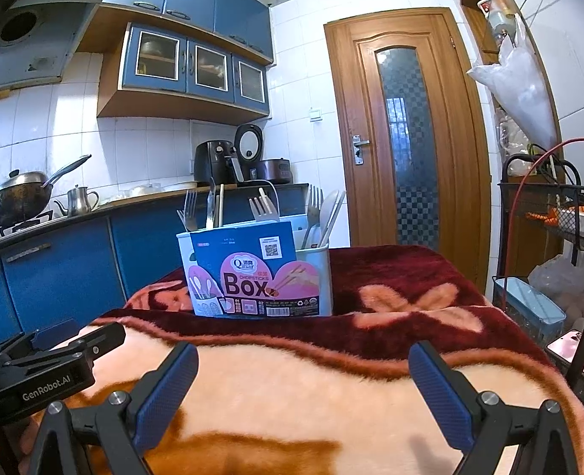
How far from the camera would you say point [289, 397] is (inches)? 6.3 inches
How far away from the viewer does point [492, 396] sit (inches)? 2.1 inches
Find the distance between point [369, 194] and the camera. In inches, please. 58.1 inches
